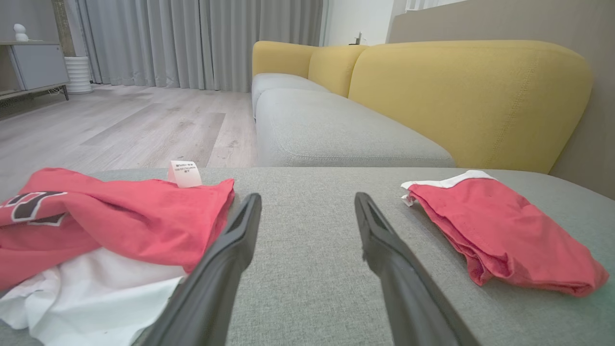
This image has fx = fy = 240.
Prompt: Which one's nearer, the yellow backrest at x=470, y=95 or the wooden floor at x=120, y=119? Answer in JSON.
Response: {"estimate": "yellow backrest"}

Prompt: Depth to the point at x=277, y=173, please. (in meters) Answer in JSON.
Response: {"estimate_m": 0.38}

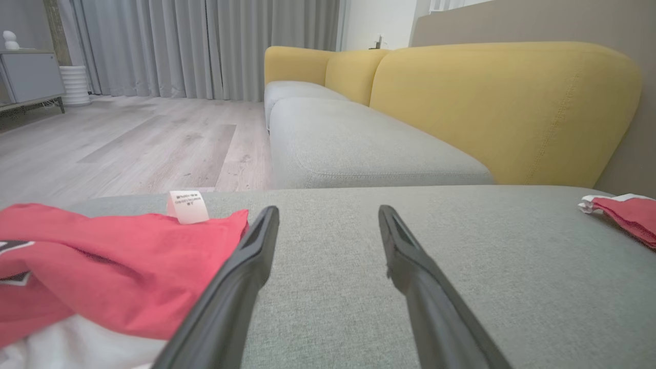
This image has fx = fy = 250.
Prompt: Which one's nearer, the point at x=54, y=87 or the grey seat at x=358, y=149? Answer in JSON.
Response: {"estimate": "grey seat at x=358, y=149"}

Prompt: Depth to the point at x=470, y=45, please. (in meters) Answer in JSON.
Response: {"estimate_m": 0.89}

